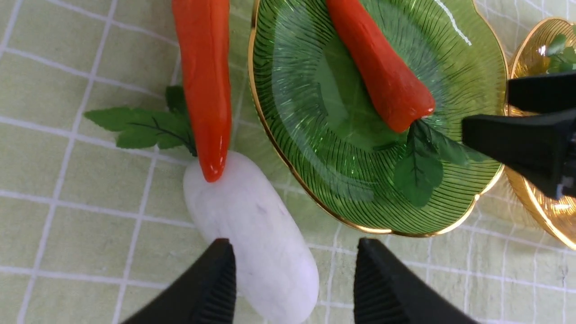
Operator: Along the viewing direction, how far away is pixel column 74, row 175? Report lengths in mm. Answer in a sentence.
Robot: From where the picture was taken, pixel column 74, row 175 is about 244 millimetres away.
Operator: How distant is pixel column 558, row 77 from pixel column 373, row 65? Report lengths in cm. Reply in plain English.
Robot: Straight-line distance, pixel column 373, row 65 to pixel column 558, row 77: 13 centimetres.
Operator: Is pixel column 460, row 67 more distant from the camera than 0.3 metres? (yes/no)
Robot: Yes.
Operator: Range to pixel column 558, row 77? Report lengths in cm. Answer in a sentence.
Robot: Relative to the camera, pixel column 558, row 77 sits at a depth of 29 centimetres.
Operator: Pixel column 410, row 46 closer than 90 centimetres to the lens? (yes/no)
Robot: Yes.
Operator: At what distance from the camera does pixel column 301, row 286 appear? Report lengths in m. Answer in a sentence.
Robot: The camera is separated from pixel column 301, row 286 by 0.25 metres.
